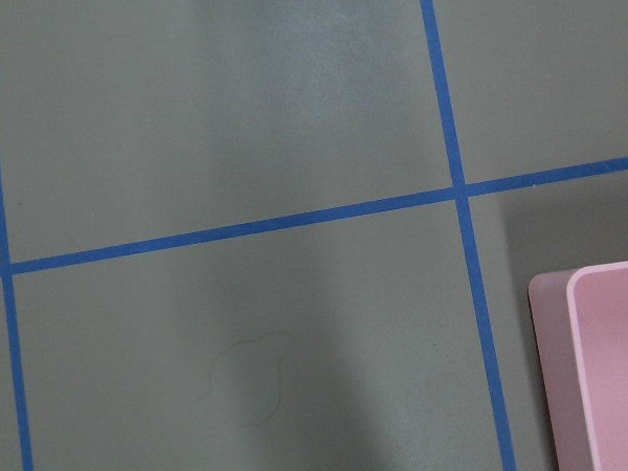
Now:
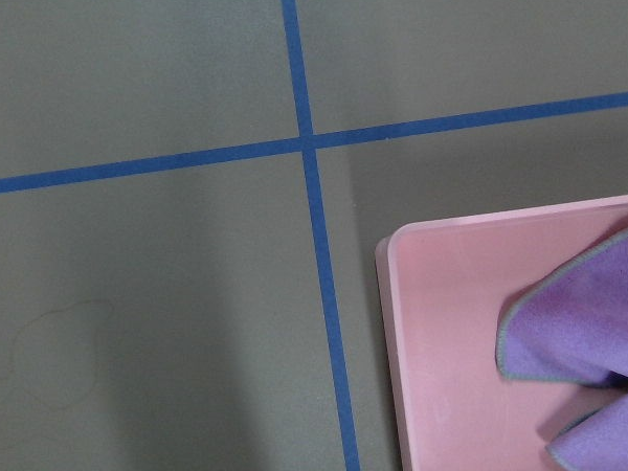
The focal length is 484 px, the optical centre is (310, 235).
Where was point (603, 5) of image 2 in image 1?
out of view
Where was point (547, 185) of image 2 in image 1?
out of view
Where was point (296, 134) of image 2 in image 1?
[450, 184]
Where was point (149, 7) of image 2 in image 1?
[319, 84]
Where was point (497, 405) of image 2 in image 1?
out of view
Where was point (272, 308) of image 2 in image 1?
[433, 339]
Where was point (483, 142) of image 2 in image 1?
[627, 185]
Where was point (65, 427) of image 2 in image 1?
[254, 442]
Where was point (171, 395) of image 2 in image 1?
[344, 416]
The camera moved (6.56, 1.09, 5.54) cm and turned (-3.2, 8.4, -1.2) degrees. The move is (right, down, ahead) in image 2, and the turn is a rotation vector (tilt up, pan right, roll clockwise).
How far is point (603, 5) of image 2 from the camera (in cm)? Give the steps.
Same point in image 1: out of view, so can't triangulate
Estimated depth: about 34.9 cm
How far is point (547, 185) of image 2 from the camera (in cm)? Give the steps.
Same point in image 1: out of view, so can't triangulate
Estimated depth: about 34.9 cm
